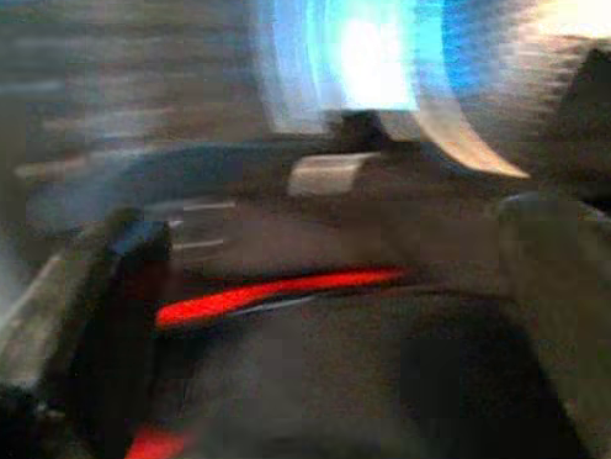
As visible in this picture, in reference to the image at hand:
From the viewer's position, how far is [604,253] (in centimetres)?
7.1

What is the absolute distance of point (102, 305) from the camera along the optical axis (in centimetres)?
6.5

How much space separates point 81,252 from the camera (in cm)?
7.1

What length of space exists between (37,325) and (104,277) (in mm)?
10

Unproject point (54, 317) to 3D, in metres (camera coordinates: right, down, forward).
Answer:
(-0.030, 0.011, 0.060)

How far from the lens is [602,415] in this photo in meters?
0.07

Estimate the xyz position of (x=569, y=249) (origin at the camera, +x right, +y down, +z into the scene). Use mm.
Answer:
(41, 3, 77)

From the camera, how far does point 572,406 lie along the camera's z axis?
0.08 m

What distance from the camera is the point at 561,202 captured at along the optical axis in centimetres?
8.3

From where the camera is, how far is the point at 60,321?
5.9 centimetres

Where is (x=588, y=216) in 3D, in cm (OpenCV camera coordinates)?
(4.4, -0.2, 7.8)

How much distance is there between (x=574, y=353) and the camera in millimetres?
76

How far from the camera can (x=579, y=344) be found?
75 millimetres
